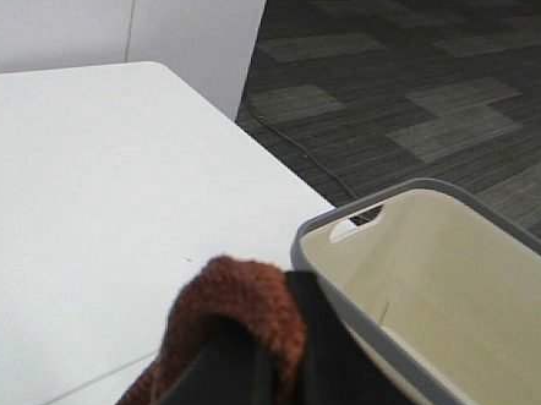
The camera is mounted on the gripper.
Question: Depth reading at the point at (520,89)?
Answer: 12.8 feet

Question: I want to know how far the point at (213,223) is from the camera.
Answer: 2.8 feet

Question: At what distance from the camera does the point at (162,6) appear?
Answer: 4.0 feet

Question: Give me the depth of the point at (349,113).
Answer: 10.0 feet

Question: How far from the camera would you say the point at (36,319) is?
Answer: 2.1 feet

